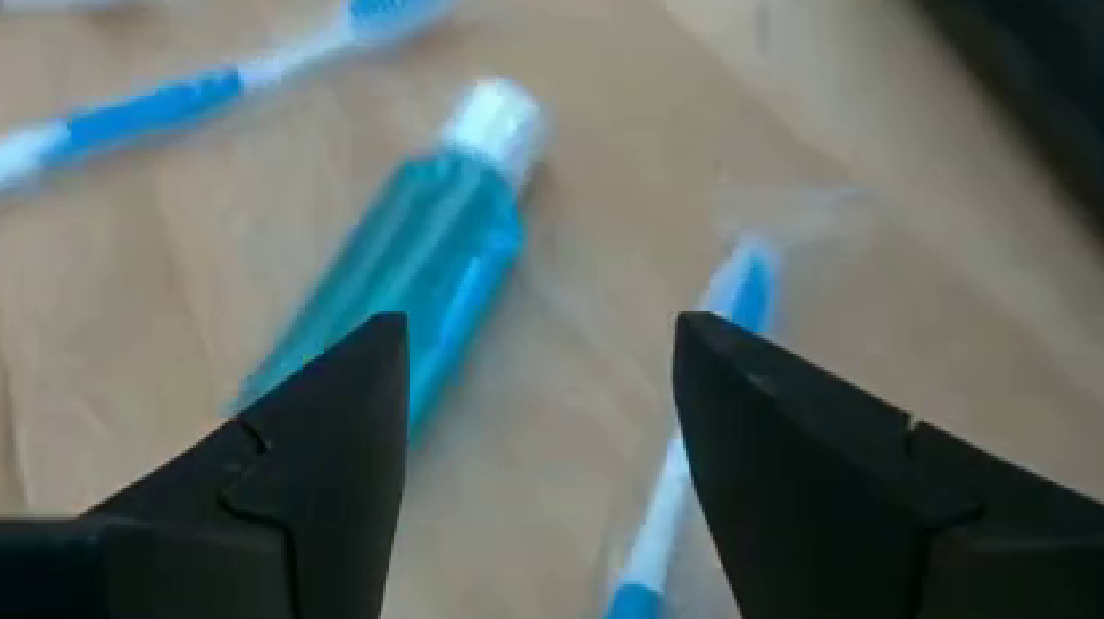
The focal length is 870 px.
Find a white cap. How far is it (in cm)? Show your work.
Position in the image: (497, 124)
Edges: (461, 105), (541, 149)
Size in the image = √((541 - 461)² + (149 - 105)²) = 91 px
Actual size ≈ 2.0 cm
Depth = focal length · actual size / size in the image = 870 · 2.0 / 91 = 19.1 cm
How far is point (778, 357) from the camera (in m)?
0.09
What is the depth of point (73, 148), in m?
0.24
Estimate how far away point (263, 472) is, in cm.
6.4
